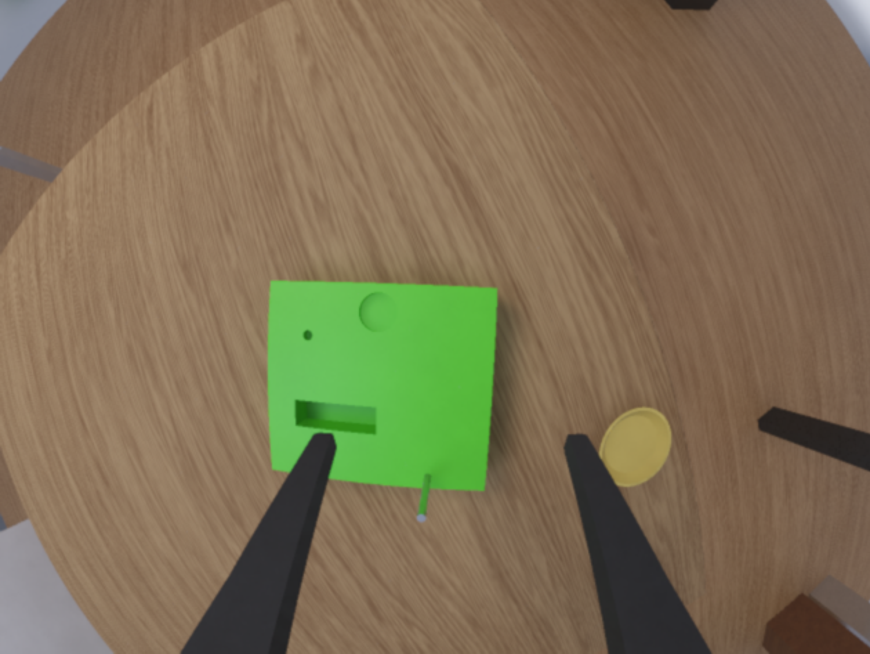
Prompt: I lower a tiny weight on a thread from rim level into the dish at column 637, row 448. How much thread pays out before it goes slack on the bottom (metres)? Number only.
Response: 0.01

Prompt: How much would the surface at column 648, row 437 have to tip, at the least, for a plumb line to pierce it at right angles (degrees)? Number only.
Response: 0

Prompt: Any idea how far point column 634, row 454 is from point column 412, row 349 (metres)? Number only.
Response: 0.20

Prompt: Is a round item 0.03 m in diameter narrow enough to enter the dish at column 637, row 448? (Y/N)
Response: Y

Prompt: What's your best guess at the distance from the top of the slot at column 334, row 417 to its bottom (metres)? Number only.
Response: 0.02

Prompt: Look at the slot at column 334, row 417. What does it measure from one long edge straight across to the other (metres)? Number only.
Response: 0.02

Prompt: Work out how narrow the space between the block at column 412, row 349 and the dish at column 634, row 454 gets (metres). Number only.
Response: 0.09

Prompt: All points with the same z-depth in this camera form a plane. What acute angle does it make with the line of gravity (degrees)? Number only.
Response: 87

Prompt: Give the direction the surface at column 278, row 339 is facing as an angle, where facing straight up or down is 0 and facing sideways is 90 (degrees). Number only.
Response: 0

